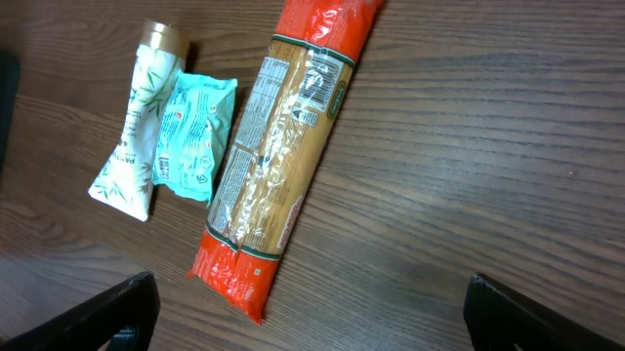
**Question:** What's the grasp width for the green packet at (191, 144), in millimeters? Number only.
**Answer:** 73

